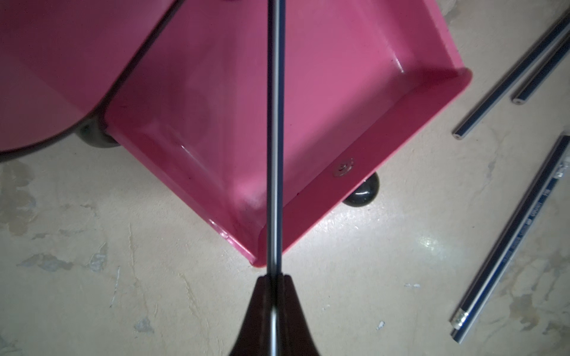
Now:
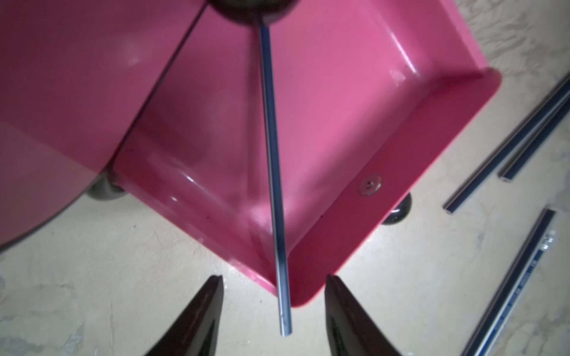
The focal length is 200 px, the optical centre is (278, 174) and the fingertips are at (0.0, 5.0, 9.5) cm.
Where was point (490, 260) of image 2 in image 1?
[501, 190]
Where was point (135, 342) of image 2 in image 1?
[154, 263]
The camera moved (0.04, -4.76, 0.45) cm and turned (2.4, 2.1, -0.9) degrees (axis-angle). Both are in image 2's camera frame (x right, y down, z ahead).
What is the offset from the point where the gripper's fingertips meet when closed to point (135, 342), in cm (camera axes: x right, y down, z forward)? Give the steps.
Match in image 1: (154, 263)
Lens distortion: small
Without the rotation = (154, 263) rotated by (-2.4, -2.1, 0.9) degrees = (139, 273)
Disparity in y = 273 - 342 = -69 px
Pixels from centre = 273 - 174 = 99 px
Depth = (focal length · move down - pixels from centre · move ahead) / disparity = (200 · (-4.76) - 99 · 0.45) / (-69) = (-952 - 44.55) / (-69) = -996.55 / (-69) = 14.4 cm
Right of the camera ≈ -10.3 cm
Down from the camera ≈ 11.4 cm
Offset = (right, down, depth) - fingertips = (-10.3, 11.4, 14.4) - (0.0, 5.0, 9.5) = (-10.3, 6.4, 4.9) cm
If I closed now, would that point be between the fingertips? no
